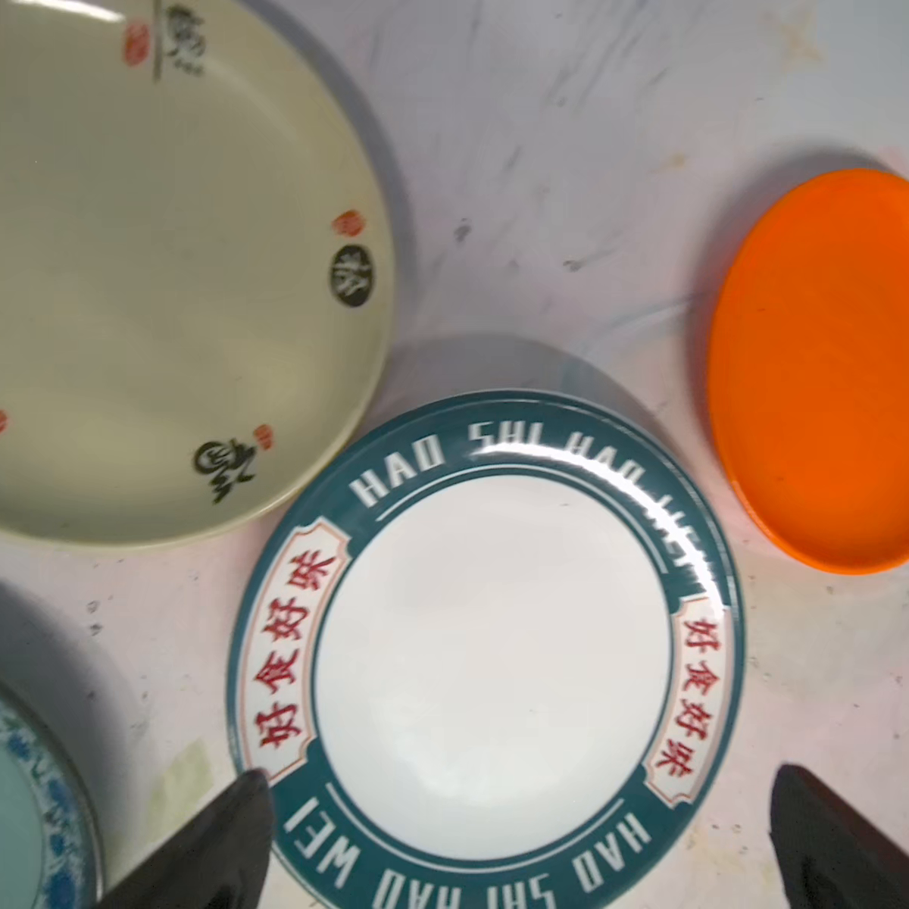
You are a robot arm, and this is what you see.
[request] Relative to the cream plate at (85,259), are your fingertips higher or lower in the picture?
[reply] lower
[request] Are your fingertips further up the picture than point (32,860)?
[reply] yes
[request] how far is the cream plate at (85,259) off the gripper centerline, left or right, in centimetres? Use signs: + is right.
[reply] -12.9
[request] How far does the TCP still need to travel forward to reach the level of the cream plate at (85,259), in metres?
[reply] 0.101
